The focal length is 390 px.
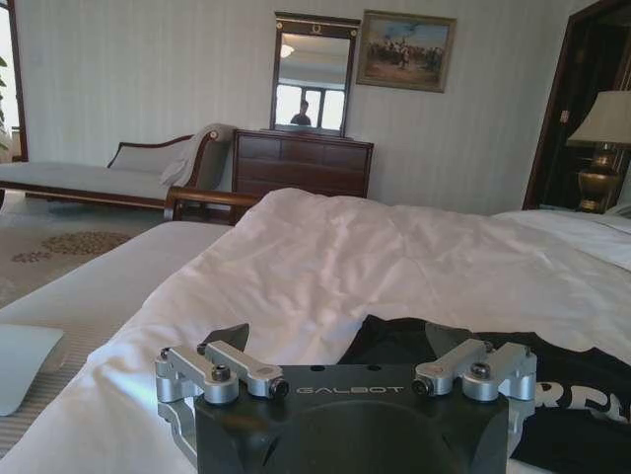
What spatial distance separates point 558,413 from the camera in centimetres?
41.2

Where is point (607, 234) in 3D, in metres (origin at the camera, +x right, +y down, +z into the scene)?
(0.901, -0.021, 1.193)

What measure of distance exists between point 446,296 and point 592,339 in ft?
0.780

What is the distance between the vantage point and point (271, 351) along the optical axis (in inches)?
19.53

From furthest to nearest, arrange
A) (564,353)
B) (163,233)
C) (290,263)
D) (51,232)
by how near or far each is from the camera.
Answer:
1. (51,232)
2. (163,233)
3. (290,263)
4. (564,353)

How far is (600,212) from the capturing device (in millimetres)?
2327

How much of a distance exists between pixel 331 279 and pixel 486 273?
1.263 ft

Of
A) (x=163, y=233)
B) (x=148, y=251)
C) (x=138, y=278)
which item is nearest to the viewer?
(x=138, y=278)

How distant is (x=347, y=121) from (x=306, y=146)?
61.8 centimetres

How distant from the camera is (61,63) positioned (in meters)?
3.485

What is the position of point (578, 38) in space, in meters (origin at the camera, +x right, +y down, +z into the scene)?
(2.121, -1.653, 3.133)

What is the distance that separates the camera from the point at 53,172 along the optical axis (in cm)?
313.5

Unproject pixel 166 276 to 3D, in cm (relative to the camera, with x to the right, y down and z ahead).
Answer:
(-44.2, 10.1, 112.9)

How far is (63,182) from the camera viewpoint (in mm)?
3053

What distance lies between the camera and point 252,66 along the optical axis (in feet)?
11.254

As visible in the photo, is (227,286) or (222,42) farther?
(222,42)

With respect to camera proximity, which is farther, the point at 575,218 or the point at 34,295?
the point at 575,218

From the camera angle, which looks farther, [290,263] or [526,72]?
[526,72]

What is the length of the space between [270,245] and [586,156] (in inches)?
131.52

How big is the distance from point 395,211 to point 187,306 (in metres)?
1.128

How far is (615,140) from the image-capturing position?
216.8 cm

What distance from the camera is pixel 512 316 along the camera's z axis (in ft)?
2.182

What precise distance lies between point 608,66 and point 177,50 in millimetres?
3508
